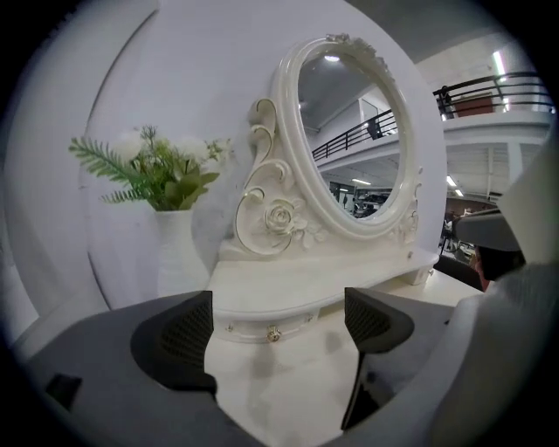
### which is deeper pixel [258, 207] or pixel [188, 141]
pixel [258, 207]

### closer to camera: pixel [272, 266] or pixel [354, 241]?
pixel [272, 266]

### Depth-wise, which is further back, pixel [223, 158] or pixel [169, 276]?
pixel [223, 158]

